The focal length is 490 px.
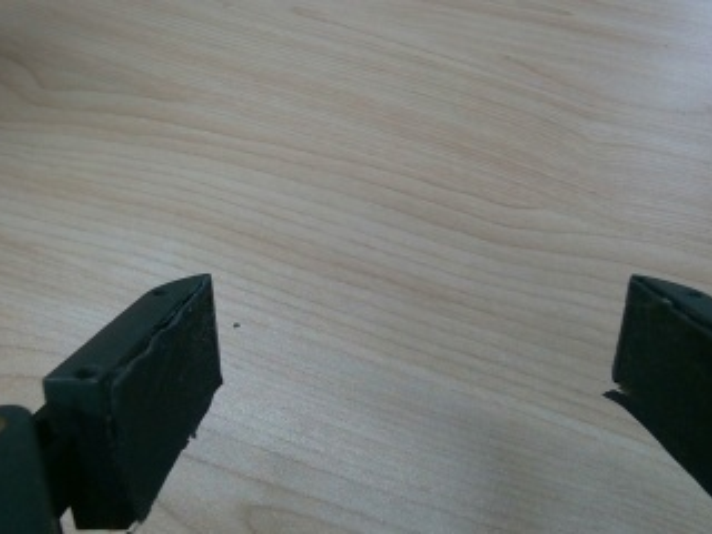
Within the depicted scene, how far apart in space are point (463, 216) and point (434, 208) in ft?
0.04

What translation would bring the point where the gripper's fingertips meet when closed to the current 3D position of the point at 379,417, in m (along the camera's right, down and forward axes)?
(-0.006, 0.035, 0.020)

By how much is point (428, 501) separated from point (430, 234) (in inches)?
3.39

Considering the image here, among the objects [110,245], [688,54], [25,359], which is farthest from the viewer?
[688,54]

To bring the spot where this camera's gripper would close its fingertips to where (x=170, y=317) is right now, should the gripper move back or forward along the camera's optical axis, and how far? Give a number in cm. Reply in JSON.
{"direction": "back", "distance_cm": 3.4}

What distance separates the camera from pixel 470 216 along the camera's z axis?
174 millimetres

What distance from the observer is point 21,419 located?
0.06 meters

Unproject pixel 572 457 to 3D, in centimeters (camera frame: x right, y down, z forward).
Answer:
(5.7, 5.0, 12.6)

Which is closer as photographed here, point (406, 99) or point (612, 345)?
point (612, 345)

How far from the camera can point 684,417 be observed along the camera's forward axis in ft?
0.24

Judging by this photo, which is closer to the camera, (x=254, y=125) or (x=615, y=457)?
(x=615, y=457)

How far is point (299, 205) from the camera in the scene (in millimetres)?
177

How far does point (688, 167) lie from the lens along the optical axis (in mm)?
189

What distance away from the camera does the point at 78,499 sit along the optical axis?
65 millimetres

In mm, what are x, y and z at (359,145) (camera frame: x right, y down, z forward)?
(1, -49, 196)

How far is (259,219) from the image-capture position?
17.3 centimetres

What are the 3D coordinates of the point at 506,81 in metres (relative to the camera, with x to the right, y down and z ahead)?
(0.070, -0.086, 0.221)

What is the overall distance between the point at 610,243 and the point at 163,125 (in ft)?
0.59

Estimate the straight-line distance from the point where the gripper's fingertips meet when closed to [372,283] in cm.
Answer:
4.6

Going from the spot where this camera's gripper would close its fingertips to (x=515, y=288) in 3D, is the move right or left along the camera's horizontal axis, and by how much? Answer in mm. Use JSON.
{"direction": "right", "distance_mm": 39}

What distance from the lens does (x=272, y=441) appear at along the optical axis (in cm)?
12.9

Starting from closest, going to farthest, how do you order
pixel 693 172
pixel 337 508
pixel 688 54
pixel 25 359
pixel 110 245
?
pixel 337 508
pixel 25 359
pixel 110 245
pixel 693 172
pixel 688 54

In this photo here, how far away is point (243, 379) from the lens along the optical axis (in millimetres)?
139

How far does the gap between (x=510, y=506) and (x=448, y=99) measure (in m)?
0.17

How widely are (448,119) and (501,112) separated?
0.080ft

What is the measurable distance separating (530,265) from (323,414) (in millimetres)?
84
